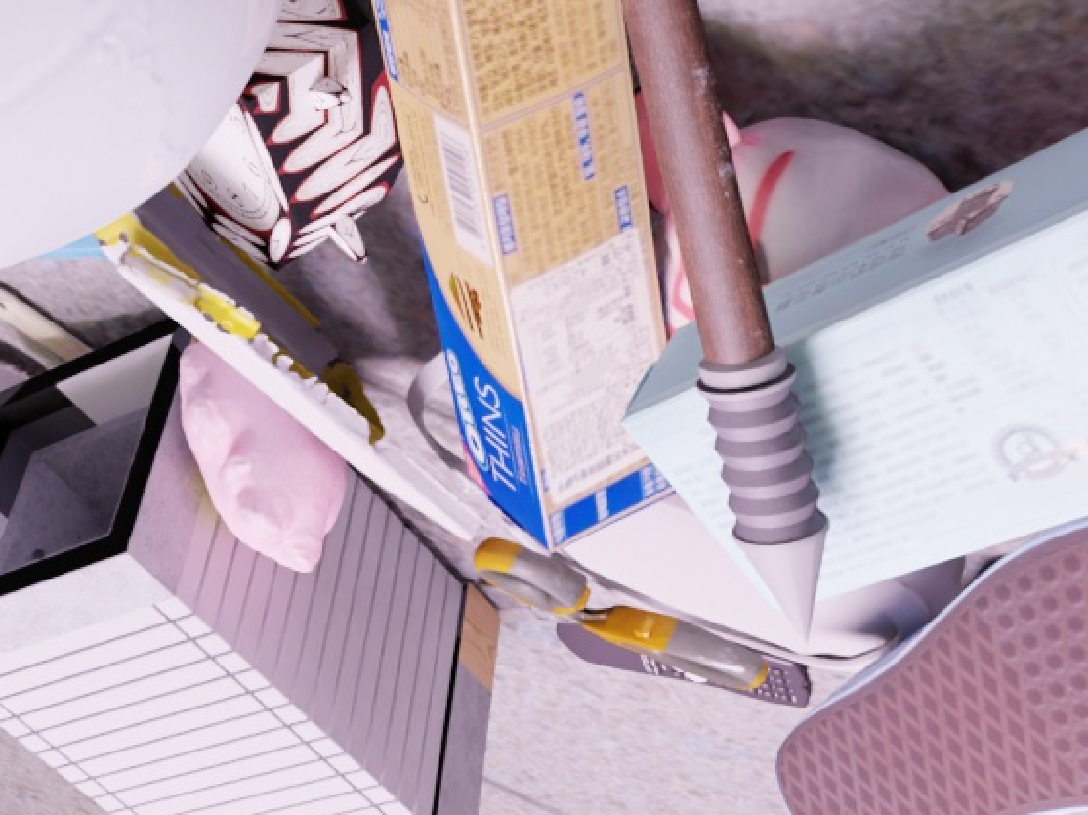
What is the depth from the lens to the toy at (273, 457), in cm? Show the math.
Edge pixels: (178, 383), (339, 518)
Real size across the line of sight ≈ 8.6 cm
Size in the image = √((339 - 178)² + (518 - 383)²) = 210 px
Focal length ≈ 1790 px
Depth = focal length · real size / size in the image = 1790 · 8.6 / 210 = 73.3 cm
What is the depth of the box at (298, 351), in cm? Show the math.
Edge pixels: (121, 214), (480, 543)
Real size across the line of sight ≈ 17.9 cm
Size in the image = √((480 - 121)² + (543 - 214)²) = 487 px
Depth = focal length · real size / size in the image = 1790 · 17.9 / 487 = 65.8 cm
